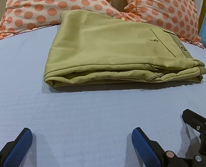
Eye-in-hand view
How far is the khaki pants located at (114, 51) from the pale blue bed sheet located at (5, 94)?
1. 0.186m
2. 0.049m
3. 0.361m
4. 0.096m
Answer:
1
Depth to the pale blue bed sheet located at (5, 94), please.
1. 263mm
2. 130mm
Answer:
2
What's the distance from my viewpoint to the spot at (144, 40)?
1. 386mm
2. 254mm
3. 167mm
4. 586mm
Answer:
2
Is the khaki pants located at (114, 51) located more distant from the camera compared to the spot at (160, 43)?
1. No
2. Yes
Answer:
1
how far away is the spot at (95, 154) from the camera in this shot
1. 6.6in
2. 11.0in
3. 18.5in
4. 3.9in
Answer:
4
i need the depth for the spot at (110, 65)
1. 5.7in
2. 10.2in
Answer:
1
